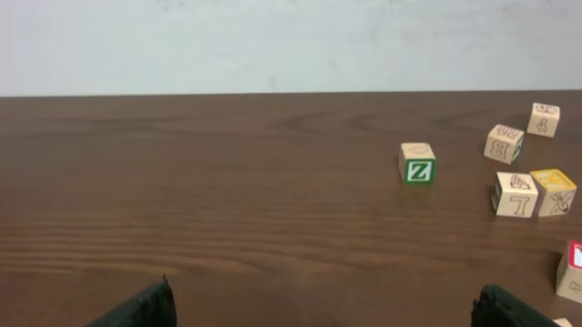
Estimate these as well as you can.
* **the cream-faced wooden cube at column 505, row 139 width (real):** 34 mm
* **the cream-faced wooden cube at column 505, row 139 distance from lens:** 433 mm
